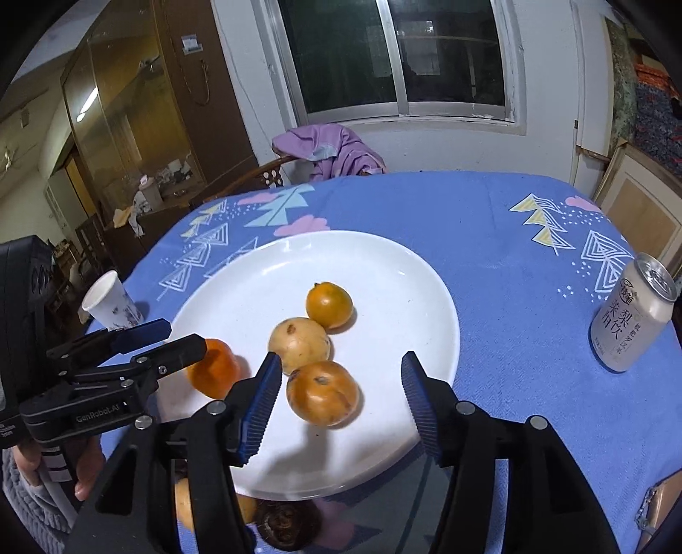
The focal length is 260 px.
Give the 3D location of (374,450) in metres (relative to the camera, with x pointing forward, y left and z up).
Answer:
(0.137, -0.019, -0.096)

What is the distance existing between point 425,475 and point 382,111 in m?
1.377

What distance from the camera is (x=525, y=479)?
45 millimetres

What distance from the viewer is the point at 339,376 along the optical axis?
0.152 metres

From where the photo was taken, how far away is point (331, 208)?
1.251 ft

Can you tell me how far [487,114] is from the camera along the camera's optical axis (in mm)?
901

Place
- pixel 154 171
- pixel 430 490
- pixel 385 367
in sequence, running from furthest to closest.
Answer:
pixel 154 171, pixel 385 367, pixel 430 490

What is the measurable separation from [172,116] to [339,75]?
81.9 centimetres

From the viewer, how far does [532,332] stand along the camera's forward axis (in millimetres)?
182

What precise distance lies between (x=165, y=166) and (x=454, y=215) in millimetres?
1688

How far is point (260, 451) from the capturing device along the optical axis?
15.4cm

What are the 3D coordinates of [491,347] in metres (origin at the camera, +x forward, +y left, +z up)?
(0.184, -0.120, -0.045)

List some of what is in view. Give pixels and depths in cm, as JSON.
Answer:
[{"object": "speckled brown fruit", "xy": [323, 393], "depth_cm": 14.1}, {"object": "white plate", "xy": [384, 273], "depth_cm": 24.6}]

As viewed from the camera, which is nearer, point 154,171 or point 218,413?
point 218,413

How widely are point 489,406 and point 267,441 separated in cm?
15.9

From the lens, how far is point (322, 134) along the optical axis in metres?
0.878

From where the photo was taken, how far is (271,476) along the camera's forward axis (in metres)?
0.131

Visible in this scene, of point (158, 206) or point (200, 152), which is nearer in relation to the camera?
point (200, 152)
